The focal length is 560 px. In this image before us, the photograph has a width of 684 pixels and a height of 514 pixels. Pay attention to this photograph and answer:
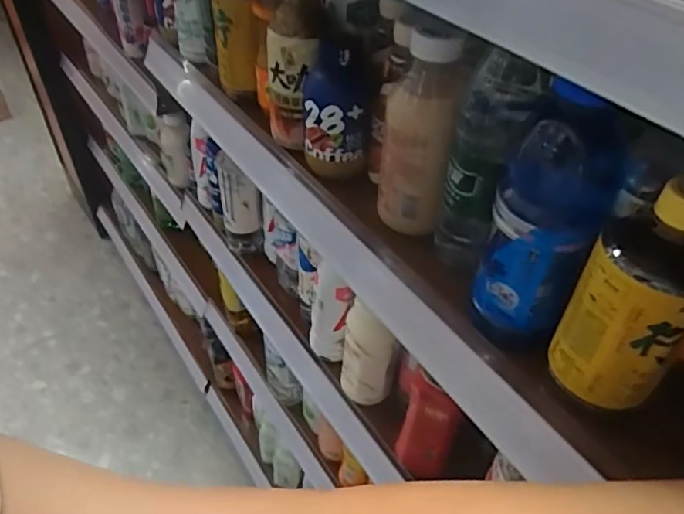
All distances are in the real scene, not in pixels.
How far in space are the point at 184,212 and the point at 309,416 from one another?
47.7 cm

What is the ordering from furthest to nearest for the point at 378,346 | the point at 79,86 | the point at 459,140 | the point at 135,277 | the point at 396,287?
1. the point at 135,277
2. the point at 79,86
3. the point at 378,346
4. the point at 396,287
5. the point at 459,140

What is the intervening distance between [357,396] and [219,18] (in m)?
0.500

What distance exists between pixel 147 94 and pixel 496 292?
0.835m

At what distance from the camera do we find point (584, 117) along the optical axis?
14.08 inches

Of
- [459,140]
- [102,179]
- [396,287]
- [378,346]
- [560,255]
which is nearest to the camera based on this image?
[560,255]

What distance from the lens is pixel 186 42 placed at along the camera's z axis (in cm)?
82.3

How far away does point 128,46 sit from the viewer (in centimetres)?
106.9

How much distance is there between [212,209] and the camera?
1029 mm

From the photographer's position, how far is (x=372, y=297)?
0.509 meters

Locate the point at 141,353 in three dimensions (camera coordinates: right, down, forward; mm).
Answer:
(-673, 324, 1864)

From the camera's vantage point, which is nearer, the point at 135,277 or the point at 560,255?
the point at 560,255

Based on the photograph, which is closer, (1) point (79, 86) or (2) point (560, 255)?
(2) point (560, 255)

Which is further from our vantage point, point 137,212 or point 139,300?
point 139,300

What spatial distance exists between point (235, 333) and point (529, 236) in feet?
3.305

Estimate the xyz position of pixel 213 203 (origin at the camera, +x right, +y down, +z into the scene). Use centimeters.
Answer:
(-23.4, -9.7, 101.2)

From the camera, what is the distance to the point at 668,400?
432mm

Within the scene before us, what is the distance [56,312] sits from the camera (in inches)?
80.89

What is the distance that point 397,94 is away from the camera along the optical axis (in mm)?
455

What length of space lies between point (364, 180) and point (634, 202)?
0.941 feet

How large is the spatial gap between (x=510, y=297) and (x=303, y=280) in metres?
0.435

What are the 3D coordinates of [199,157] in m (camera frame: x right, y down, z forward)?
(-0.255, -0.178, 0.996)

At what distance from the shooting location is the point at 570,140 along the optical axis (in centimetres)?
34.4
